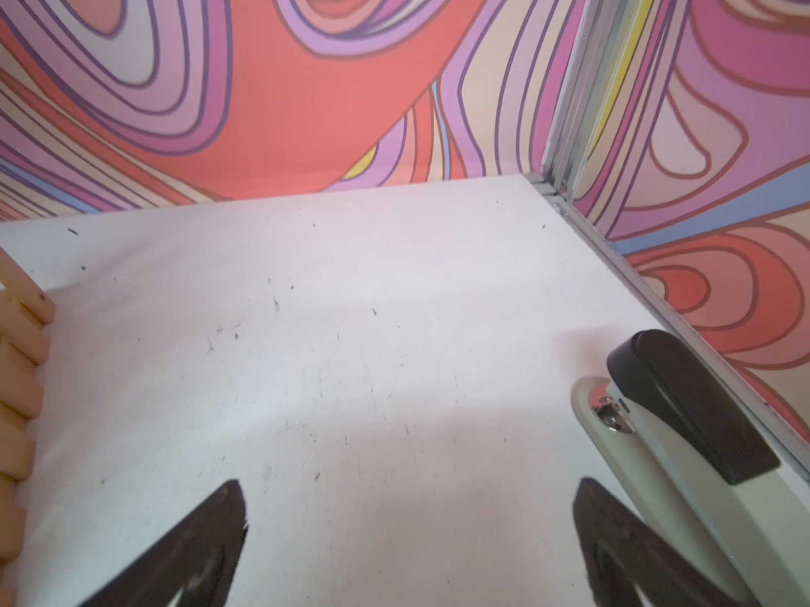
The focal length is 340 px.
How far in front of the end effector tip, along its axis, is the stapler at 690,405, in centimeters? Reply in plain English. Ignoring sideways offset, the stapler at 690,405 is ahead of the fingertips along the approach axis by 4.8 centimeters.
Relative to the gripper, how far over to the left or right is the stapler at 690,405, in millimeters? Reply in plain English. In the left-right direction, the stapler at 690,405 is displaced from the claw by 116 millimeters to the right.
